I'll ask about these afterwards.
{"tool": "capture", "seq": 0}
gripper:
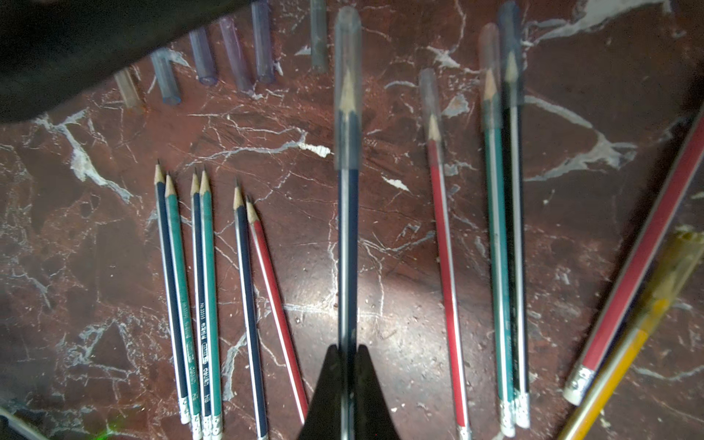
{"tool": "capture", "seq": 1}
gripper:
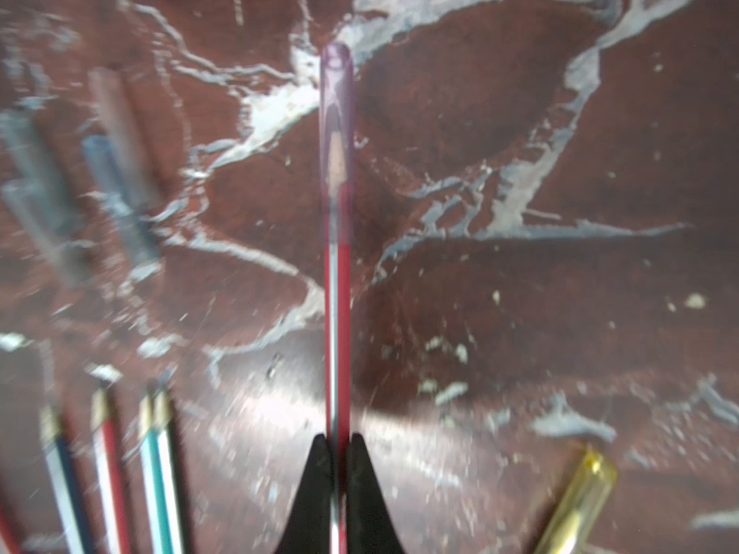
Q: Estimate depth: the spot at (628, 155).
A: 10.2 cm
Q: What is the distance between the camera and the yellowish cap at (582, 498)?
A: 11.8 cm
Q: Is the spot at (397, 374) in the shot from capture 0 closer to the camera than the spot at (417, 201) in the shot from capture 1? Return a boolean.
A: false
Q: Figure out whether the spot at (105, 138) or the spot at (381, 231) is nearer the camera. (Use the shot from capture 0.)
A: the spot at (381, 231)
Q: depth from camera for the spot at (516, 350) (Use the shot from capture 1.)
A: 11.2 cm
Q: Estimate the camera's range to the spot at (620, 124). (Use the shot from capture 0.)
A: 11.9 cm
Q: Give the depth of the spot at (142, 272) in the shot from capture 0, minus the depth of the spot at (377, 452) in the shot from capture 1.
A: 7.3 cm
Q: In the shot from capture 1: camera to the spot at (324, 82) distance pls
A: 9.9 cm
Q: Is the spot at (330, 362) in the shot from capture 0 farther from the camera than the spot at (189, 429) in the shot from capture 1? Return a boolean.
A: false
